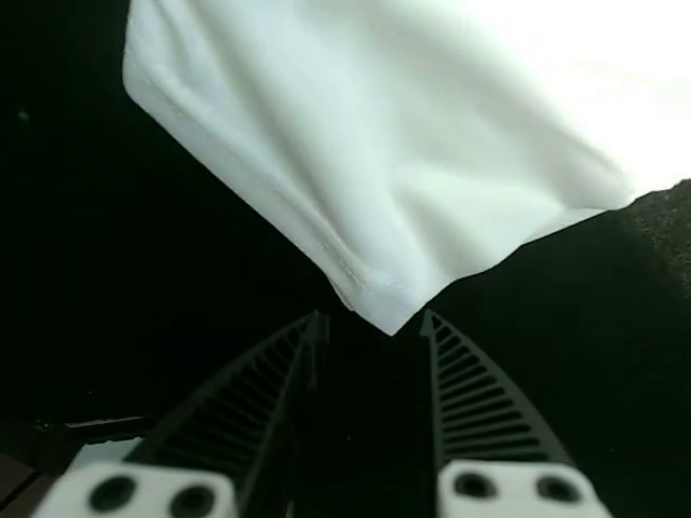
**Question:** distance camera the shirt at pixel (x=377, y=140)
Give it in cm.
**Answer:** 13 cm

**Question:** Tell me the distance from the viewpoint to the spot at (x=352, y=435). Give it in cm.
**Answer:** 21 cm

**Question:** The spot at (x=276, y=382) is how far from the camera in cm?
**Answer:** 11 cm

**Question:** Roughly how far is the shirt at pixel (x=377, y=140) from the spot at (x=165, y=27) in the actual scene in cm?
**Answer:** 6 cm

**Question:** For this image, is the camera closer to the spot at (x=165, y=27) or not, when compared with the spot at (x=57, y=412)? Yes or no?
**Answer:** yes

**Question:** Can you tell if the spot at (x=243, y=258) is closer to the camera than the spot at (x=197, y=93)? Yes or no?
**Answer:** no

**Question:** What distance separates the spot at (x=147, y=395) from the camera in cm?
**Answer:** 21 cm

